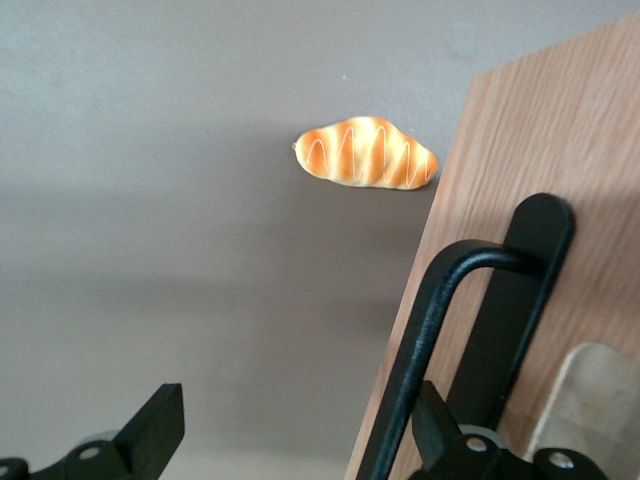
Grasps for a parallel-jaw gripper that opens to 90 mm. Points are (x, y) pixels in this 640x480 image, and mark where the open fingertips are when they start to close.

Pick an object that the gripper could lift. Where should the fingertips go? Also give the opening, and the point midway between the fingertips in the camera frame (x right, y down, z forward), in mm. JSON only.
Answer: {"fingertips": [[362, 197], [369, 107]], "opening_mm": 82, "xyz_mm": [40, -87, 363]}

